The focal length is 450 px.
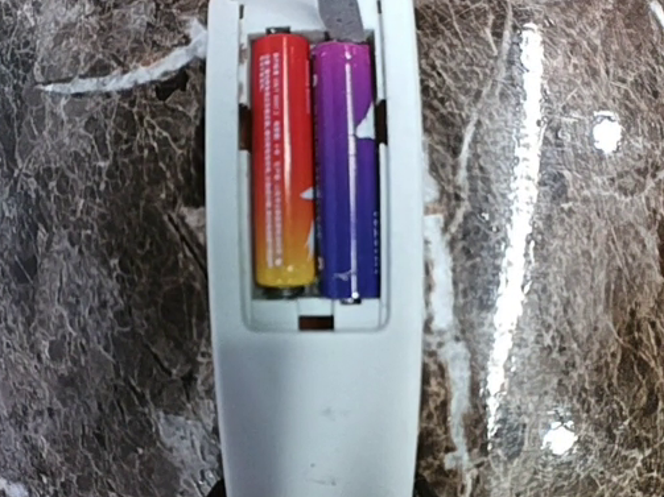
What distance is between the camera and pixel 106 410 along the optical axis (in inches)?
3.93

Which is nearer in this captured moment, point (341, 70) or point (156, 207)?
point (341, 70)

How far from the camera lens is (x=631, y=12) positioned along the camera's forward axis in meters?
0.082

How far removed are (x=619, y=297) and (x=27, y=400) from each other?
6.06 inches

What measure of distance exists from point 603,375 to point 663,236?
0.113 ft

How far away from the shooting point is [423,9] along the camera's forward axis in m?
0.087

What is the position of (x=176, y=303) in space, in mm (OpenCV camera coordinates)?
(-34, 12, 96)

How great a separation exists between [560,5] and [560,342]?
75mm

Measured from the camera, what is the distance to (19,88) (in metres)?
0.096

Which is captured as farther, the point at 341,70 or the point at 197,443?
the point at 197,443

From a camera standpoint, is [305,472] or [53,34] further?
[53,34]

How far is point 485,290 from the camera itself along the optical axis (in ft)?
0.294

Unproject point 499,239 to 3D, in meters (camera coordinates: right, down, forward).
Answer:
(0.034, -0.002, 0.089)

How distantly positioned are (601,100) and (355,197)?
0.062 metres

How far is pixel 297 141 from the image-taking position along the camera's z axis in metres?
0.071

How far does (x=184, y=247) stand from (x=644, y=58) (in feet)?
0.378

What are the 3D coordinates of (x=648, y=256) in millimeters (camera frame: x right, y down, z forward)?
(72, 1, 86)

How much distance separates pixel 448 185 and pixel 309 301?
0.037m

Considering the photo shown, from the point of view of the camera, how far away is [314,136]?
0.074m

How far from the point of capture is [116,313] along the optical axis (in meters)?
0.097

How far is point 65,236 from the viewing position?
9.8 centimetres
